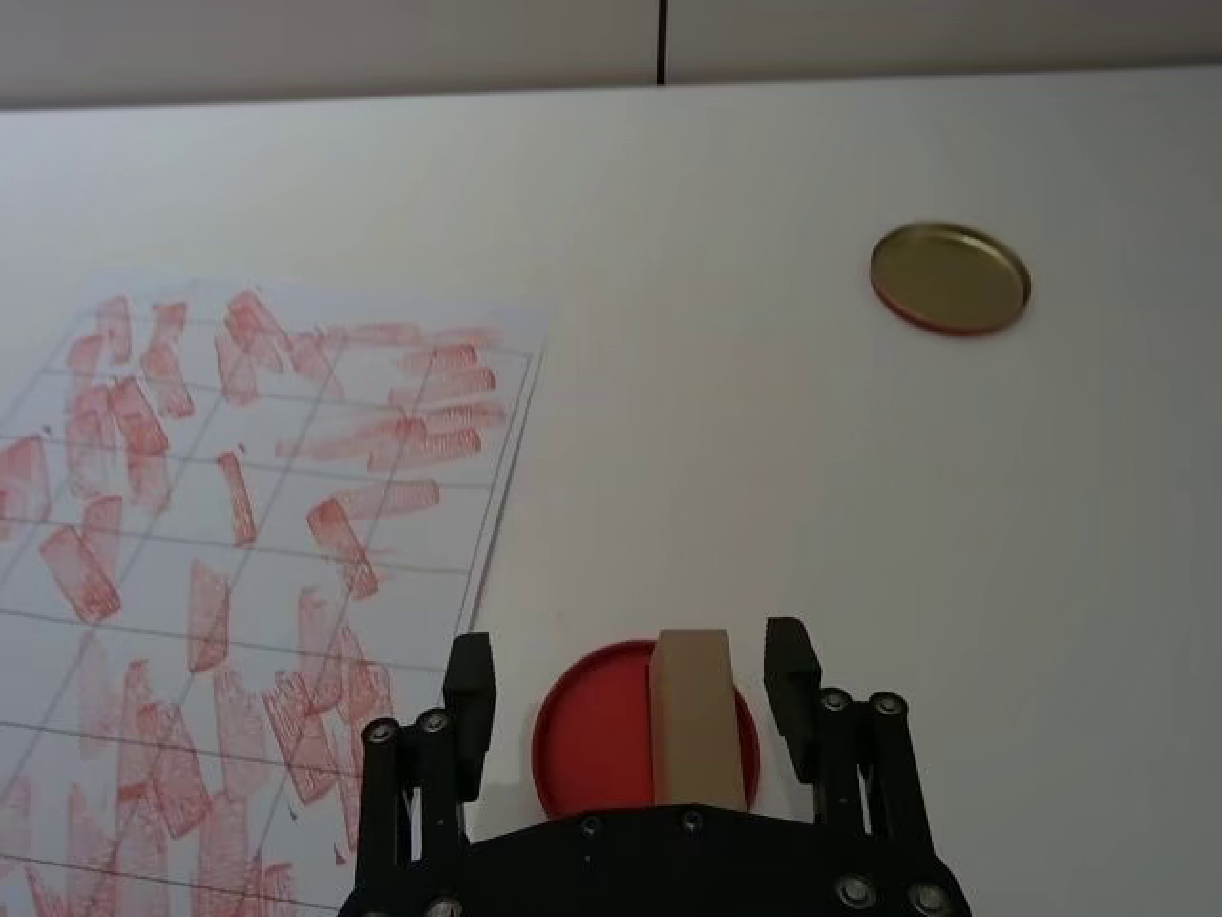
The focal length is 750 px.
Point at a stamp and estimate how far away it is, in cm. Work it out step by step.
Pixel: (692, 715)
Endpoints: (652, 723), (736, 719)
Apparent size = sqrt((736 - 652)**2 + (723 - 719)**2) = 84 px
Actual size ~ 2.2 cm
Distance = focal length * actual size / apparent size = 750 * 2.2 / 84 = 19.6 cm
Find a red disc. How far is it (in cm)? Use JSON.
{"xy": [598, 728], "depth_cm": 22.1}
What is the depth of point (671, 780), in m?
0.184
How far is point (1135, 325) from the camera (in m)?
0.311
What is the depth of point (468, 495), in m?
0.269
